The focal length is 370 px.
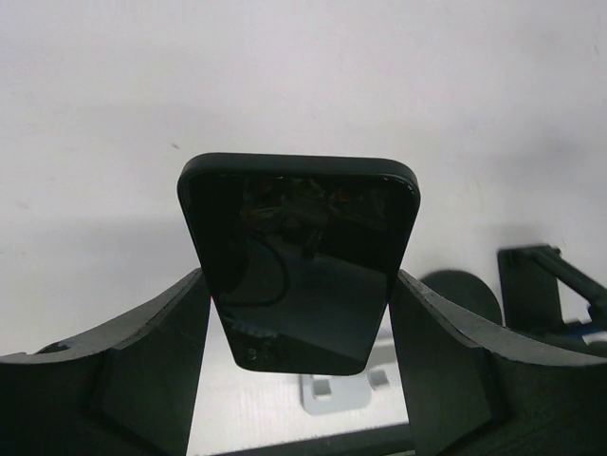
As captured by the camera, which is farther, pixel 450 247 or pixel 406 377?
pixel 450 247

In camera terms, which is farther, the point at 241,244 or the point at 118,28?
the point at 118,28

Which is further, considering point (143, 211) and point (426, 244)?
point (426, 244)

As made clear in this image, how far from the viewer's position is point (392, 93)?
1.286 feet

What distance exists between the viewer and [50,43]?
0.316m

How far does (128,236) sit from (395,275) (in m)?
0.262

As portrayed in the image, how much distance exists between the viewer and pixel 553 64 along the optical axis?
450 millimetres

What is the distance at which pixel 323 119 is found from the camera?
370 millimetres

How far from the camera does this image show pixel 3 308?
29.1 centimetres

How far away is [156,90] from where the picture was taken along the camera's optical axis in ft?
1.094

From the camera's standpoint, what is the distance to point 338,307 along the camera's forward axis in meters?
0.146

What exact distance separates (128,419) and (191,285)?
0.162ft

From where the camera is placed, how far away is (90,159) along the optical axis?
0.316 m

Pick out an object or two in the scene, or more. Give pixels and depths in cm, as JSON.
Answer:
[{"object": "black phone", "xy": [298, 254], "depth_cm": 12.5}]

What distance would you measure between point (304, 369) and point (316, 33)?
33.2cm

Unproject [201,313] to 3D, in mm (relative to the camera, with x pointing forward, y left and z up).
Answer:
(130, 36, -28)

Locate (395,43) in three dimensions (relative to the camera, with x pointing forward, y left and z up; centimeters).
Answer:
(39.8, -9.6, 20.5)

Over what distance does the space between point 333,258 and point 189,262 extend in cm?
23.1
